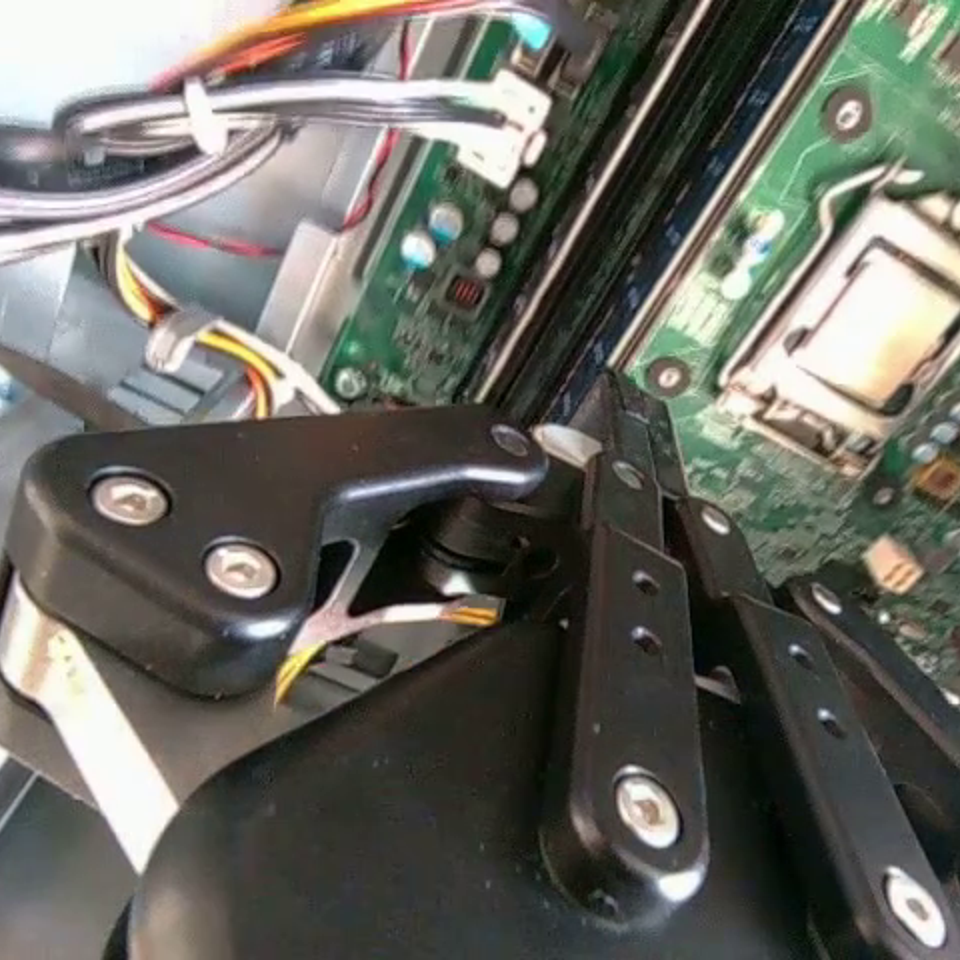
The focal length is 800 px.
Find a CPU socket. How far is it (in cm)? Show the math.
Pixel: (891, 299)
Edges: (775, 439), (950, 227)
Apparent size = √((950 − 775)² + (439 − 227)²) = 275 px
Real size ≈ 6.8 cm
Depth = focal length × real size ÷ apparent size = 800 × 6.8 ÷ 275 = 19.8 cm
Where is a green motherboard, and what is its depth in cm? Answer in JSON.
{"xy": [927, 355], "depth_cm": 20.6}
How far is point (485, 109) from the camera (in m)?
0.151
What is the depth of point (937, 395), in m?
0.214
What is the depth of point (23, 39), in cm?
18.5
